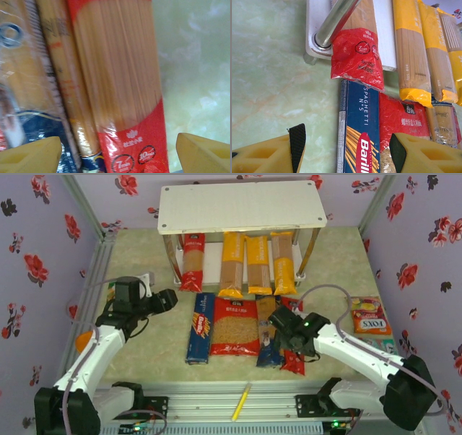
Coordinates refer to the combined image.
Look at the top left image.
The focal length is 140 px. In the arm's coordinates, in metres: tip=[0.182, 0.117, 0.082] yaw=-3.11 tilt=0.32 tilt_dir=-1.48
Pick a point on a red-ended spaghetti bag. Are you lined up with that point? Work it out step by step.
Red-ended spaghetti bag: at (122, 90)
Going straight down, the gripper lands at: (119, 125)
Gap right in the picture ≈ 0.003 m
Gap up in the picture ≈ 0.030 m
Picture right, in the arm's axes = (cos(yaw), sin(yaw)) = (cos(-3.11), sin(-3.11)) = (-1.000, -0.032)
Picture up, in the arm's axes = (-sin(yaw), cos(yaw)) = (0.032, -1.000)
Move = gap right · picture right + gap up · picture up = 0.003 · (-1.000, -0.032) + 0.030 · (0.032, -1.000) = (-0.002, -0.030) m
Goal = tip + move = (0.182, 0.117) + (-0.002, -0.030) = (0.180, 0.087) m
Length of the move = √((-0.002)² + (-0.030)²) = 0.030 m
Lined up (within 0.02 m)? 0.030 ≥ 0.02, so no
